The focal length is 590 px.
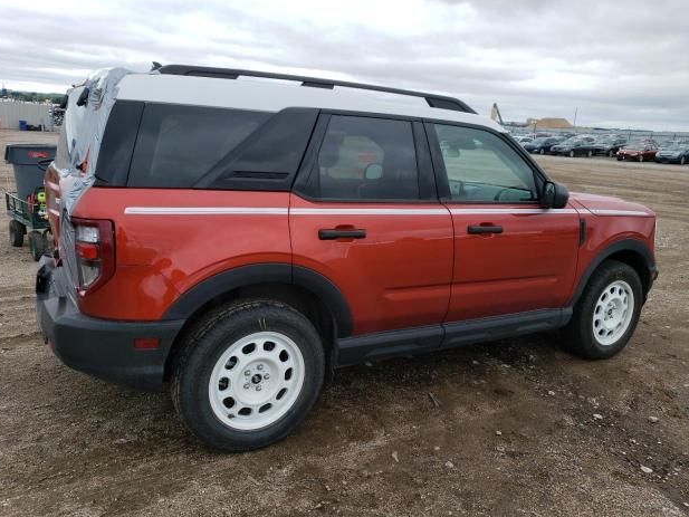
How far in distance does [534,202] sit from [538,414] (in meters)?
1.42

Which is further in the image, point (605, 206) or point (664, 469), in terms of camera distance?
point (605, 206)

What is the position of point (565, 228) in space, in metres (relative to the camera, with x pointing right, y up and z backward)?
(1.55, 0.21, -4.14)

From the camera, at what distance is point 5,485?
110 inches

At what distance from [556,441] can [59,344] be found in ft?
9.14

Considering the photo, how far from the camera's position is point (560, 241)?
412cm

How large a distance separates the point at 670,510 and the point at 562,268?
174cm

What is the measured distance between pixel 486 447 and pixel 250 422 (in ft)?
4.41

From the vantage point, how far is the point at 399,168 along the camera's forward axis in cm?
353

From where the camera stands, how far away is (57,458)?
3044 mm

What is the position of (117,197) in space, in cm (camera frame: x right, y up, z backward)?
(-105, 28, -272)

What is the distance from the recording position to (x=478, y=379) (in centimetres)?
429

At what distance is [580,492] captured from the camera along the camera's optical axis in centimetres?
300

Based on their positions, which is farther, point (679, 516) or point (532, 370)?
point (532, 370)

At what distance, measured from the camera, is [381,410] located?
12.2 ft

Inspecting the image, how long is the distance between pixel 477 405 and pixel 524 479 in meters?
0.81

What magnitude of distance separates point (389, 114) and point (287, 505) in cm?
222

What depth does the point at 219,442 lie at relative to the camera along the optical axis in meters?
3.09

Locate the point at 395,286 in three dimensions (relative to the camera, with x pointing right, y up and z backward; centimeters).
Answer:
(30, -16, -344)

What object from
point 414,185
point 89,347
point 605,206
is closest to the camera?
point 89,347

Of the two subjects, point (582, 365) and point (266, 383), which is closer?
point (266, 383)

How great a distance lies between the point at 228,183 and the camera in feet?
9.75

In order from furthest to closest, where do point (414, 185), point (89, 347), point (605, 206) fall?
point (605, 206), point (414, 185), point (89, 347)
